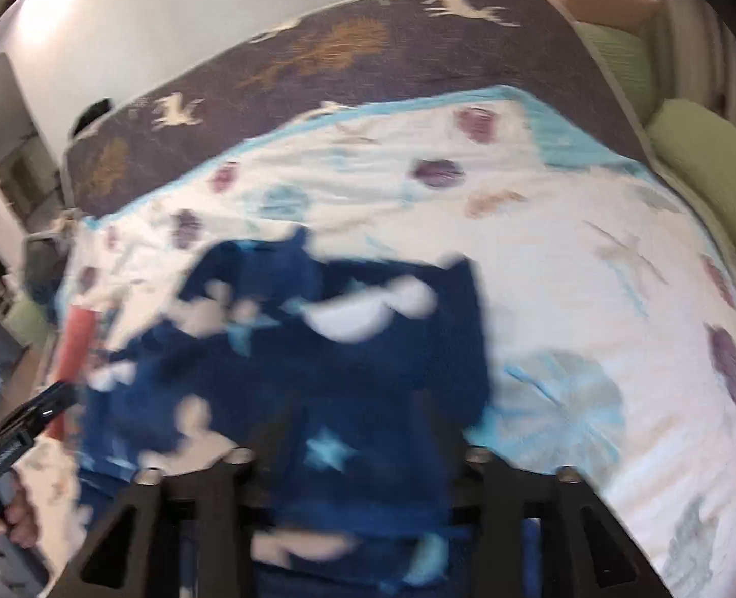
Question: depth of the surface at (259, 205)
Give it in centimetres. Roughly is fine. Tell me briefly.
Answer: About 56 centimetres.

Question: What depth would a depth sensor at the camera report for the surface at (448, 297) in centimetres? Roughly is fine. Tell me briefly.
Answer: Looks like 21 centimetres.

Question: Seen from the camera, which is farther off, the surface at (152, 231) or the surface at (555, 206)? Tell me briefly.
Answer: The farther one is the surface at (152, 231).

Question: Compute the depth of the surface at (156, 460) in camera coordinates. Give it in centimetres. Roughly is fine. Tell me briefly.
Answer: It's 16 centimetres away.

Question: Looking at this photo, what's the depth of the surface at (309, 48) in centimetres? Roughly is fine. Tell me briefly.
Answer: 65 centimetres or so.

